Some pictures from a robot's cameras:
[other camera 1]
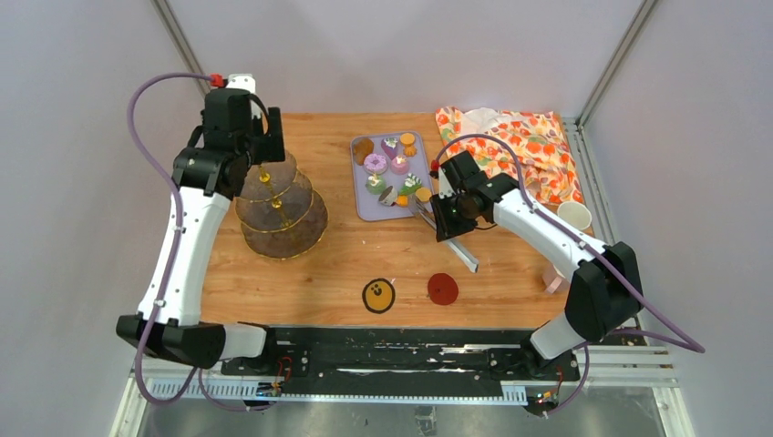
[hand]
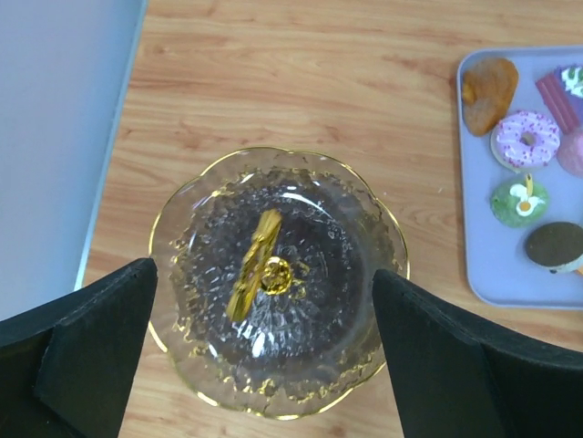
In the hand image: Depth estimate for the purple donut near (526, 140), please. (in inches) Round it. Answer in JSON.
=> {"answer_in": 18}
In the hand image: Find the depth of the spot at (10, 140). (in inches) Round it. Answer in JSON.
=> {"answer_in": 15}
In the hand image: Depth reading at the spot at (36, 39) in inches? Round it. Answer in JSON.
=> {"answer_in": 16}
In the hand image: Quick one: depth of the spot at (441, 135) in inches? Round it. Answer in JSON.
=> {"answer_in": 19}
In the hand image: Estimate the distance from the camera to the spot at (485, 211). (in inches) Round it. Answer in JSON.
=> {"answer_in": 19}
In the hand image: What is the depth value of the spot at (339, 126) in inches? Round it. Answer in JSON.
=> {"answer_in": 20}
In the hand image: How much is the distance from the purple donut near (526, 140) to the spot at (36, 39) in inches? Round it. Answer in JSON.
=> {"answer_in": 22}
